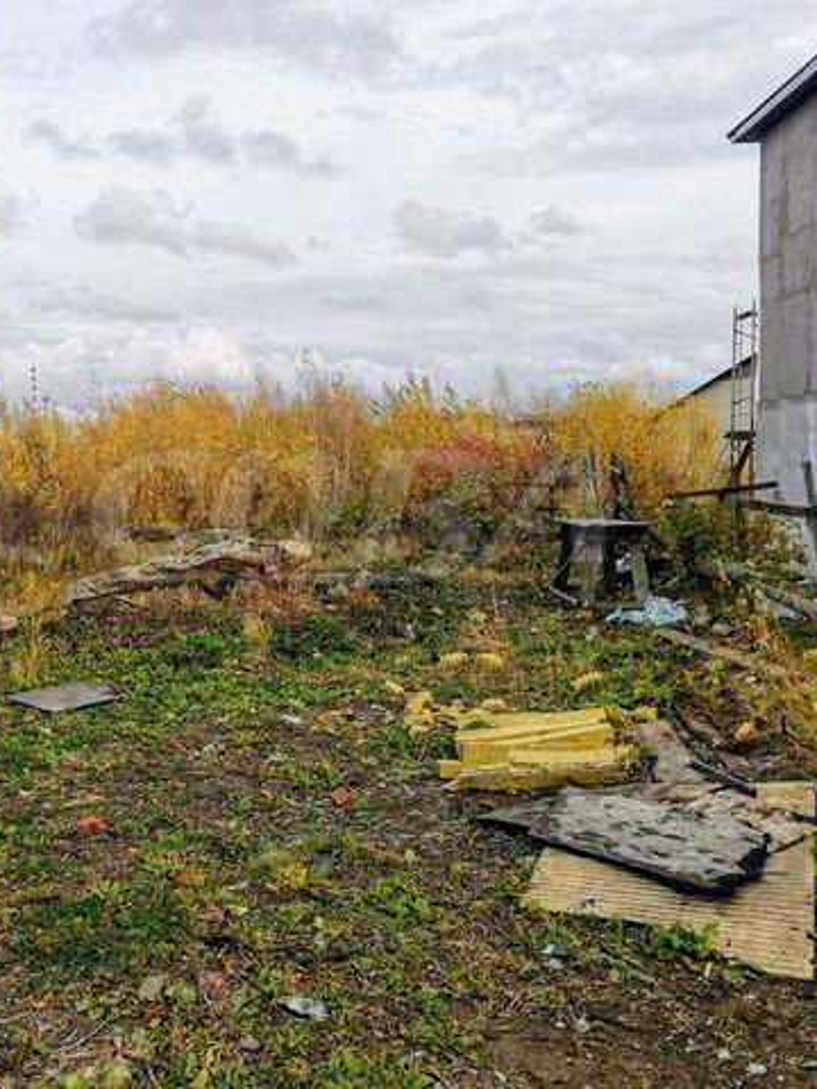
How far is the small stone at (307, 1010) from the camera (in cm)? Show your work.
Edge pixels: (280, 1003), (329, 1012)
Actual size ≈ 14.9 cm
Apparent size = √((329 - 280)² + (1012 - 1003)²) = 50 px
Focal length ≈ 990 px
Depth = focal length · actual size / apparent size = 990 · 14.9 / 50 = 295.0 cm
